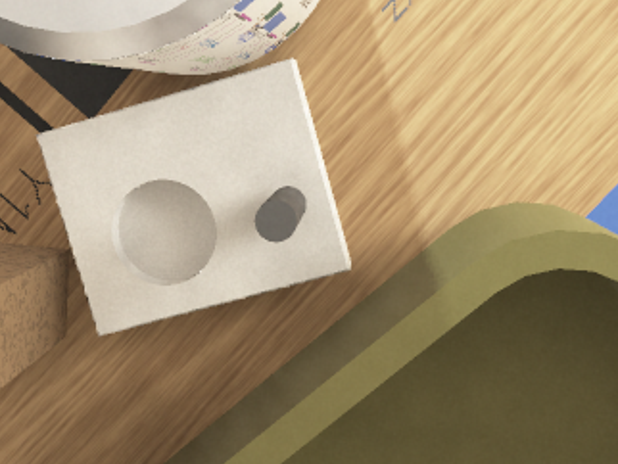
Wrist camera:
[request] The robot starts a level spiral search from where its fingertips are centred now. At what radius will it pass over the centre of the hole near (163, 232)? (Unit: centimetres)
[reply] 4.4 cm
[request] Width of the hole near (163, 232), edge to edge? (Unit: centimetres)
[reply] 2.6 cm
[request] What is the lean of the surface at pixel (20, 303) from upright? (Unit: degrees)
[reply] 0 deg
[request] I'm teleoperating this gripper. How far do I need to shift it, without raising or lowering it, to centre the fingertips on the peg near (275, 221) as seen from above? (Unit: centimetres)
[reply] 3.8 cm
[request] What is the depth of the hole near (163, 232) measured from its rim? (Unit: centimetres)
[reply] 0.7 cm
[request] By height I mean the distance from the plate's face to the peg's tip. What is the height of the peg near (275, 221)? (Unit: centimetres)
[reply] 3.6 cm
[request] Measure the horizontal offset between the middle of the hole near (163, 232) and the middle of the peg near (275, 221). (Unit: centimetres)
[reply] 3.2 cm
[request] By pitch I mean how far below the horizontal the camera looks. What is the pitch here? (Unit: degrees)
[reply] 82 deg
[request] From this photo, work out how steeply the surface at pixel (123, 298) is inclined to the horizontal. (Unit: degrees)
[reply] 0 deg
